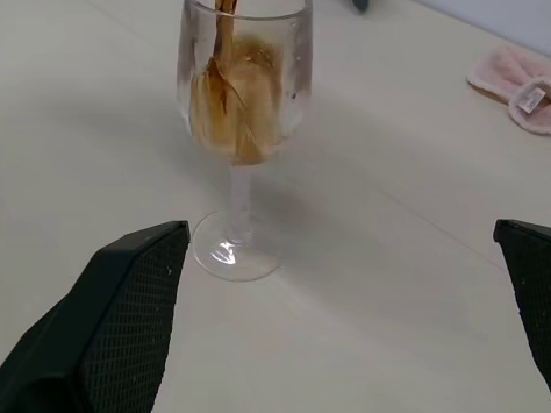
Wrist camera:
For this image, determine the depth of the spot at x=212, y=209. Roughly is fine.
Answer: 34 centimeters
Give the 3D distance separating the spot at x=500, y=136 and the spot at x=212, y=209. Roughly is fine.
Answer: 31 centimeters
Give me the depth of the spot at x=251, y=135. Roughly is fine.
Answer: 24 centimeters
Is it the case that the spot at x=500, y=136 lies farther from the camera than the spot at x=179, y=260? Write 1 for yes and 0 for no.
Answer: 1
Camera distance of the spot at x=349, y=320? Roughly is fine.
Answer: 29 centimeters
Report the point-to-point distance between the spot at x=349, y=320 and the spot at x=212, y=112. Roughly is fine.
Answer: 15 centimeters
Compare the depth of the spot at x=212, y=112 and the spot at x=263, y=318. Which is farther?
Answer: the spot at x=263, y=318
